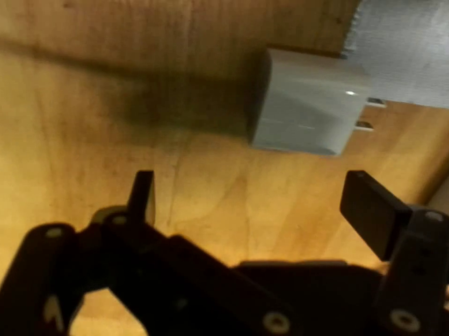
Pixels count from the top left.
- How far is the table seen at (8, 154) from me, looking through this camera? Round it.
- 20 cm
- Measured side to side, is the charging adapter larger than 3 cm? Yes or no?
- Yes
